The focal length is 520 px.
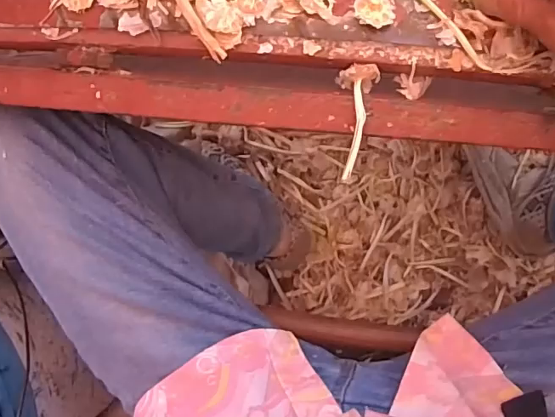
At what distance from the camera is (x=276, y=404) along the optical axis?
35.4cm

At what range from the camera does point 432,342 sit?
0.388m

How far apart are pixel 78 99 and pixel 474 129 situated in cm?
25.5

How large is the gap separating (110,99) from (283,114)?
0.365ft

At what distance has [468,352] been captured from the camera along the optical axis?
1.215 feet

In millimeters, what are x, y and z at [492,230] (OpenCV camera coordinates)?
(283, 37, 655)

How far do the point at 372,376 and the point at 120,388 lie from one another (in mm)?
202

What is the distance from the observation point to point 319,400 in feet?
1.141

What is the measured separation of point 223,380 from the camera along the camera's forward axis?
373 mm

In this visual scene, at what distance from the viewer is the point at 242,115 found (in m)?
0.315

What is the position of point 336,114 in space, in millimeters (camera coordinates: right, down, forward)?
(36, -57, 312)

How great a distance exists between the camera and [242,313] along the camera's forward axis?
413 millimetres

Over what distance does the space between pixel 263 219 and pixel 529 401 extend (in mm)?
356

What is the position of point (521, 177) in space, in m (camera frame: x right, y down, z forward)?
(0.333, -0.034, 0.660)

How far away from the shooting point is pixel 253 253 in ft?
1.984

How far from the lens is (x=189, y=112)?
316 mm
